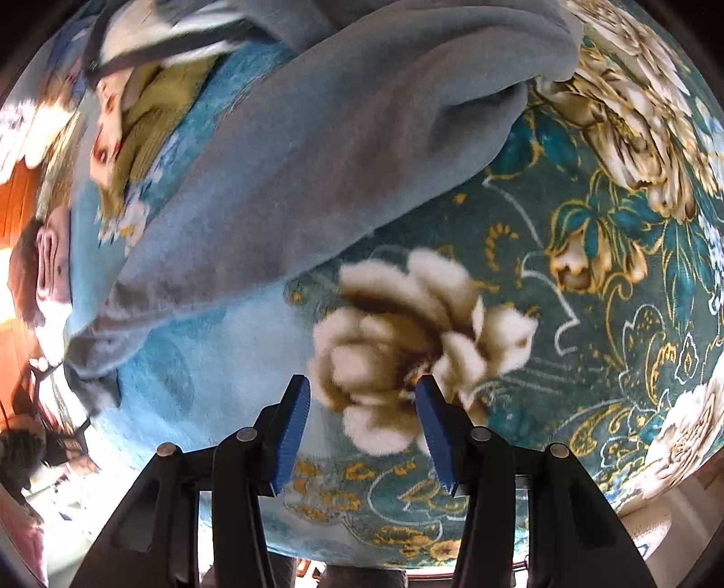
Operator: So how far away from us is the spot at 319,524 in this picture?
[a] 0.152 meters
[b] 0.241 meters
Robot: b
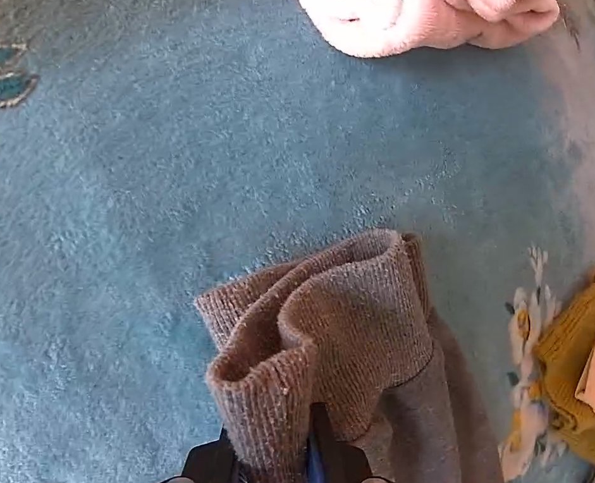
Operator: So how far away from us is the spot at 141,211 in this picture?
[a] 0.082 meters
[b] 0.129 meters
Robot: b
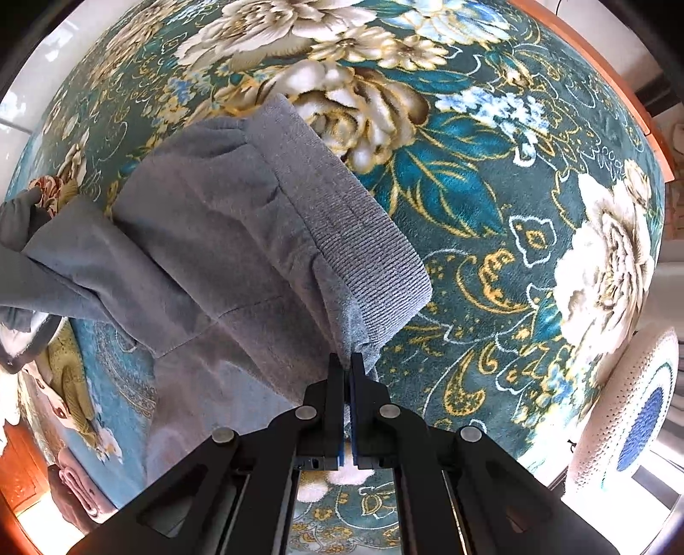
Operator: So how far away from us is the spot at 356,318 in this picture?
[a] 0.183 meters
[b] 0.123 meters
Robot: b
